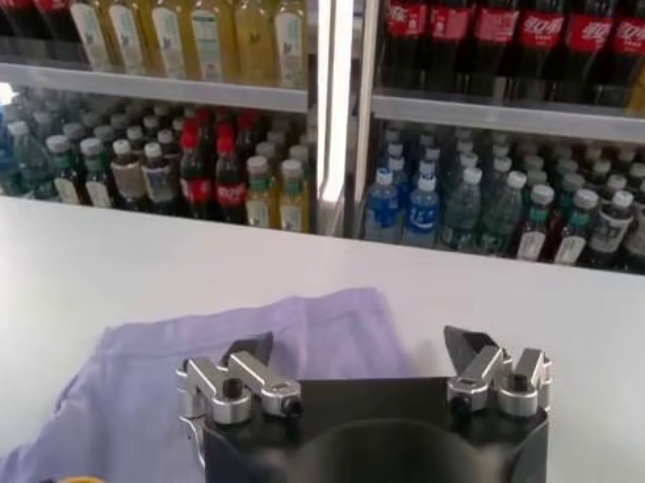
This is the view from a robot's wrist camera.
[request] What's the spatial distance between pixel (70,177) and the T-shirt sleeve near (319,322)? Answer in a sentence.
[reply] I get 92.7 cm.
[request] What distance separates the T-shirt sleeve near (319,322) from the camera? Answer in a sentence.
[reply] That's 23.2 cm.
[request] Which is closer to the camera if you compare pixel (281,278) and pixel (639,185)? Tell me briefly.
[reply] Pixel (281,278), it seems.
